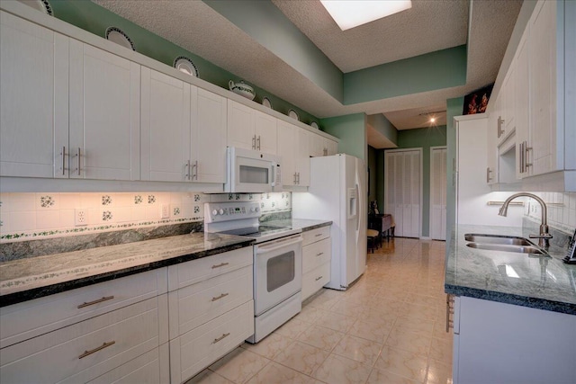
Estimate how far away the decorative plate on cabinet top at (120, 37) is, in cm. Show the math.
Edges: (105, 34), (134, 47)
Real size ≈ 21.9 cm
Size in the image = √((134 - 105)² + (47 - 34)²) = 32 px
Focal length ≈ 260 px
Distance from the camera = focal length × real size / size in the image = 260 × 21.9 / 32 = 177.9 cm
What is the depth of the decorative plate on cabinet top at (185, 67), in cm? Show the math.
Edges: (173, 63), (198, 73)
Real size ≈ 22.6 cm
Size in the image = √((198 - 173)² + (73 - 63)²) = 27 px
Distance from the camera = focal length × real size / size in the image = 260 × 22.6 / 27 = 217.6 cm
